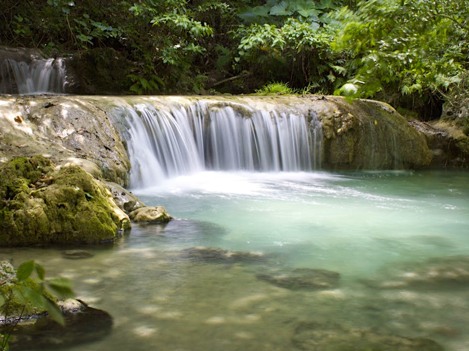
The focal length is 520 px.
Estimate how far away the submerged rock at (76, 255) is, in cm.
466.4
